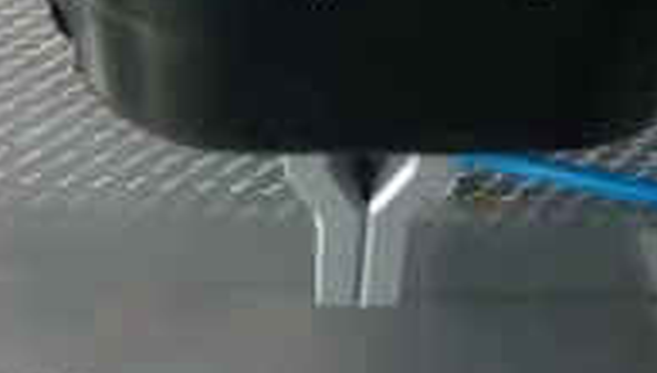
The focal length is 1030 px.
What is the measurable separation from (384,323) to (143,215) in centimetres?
14.9

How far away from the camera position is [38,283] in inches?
21.08

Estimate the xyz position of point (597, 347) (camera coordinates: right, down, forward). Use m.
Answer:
(0.140, 0.084, 0.541)

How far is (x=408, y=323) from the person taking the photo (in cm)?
54.0

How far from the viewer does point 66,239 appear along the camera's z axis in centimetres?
55.7

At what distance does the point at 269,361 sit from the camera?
0.517 metres

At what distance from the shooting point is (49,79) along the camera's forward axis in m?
0.640

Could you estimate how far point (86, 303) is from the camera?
529 mm

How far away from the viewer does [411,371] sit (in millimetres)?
520

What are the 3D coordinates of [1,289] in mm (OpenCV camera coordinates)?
(-171, 54, 530)

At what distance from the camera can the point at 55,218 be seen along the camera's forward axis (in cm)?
56.6

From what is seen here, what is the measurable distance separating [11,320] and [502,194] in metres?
0.287

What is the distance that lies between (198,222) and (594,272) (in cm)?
22.2

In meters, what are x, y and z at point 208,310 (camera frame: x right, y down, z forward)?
(-0.063, 0.065, 0.534)

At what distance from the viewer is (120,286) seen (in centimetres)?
53.8
